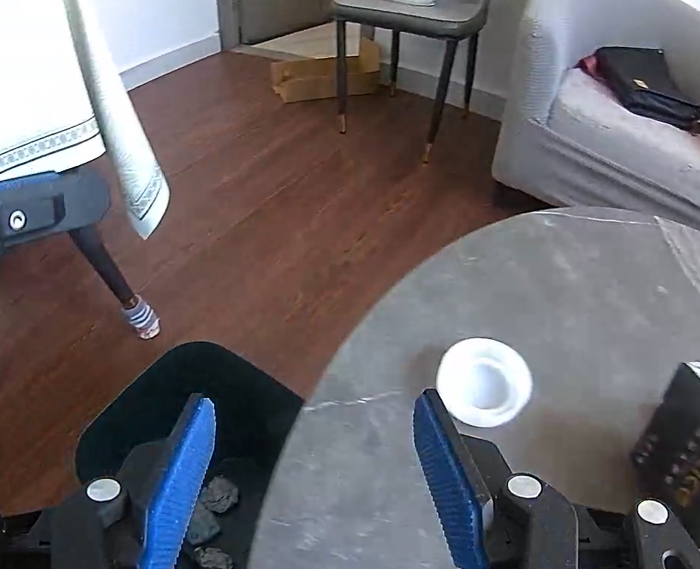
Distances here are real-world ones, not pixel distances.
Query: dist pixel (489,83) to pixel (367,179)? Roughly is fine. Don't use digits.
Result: Two feet.
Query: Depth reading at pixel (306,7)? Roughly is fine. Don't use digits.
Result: Eight feet.
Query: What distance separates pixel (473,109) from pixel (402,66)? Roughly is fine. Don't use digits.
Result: One foot.
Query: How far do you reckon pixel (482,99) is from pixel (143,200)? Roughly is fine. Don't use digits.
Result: Five feet.
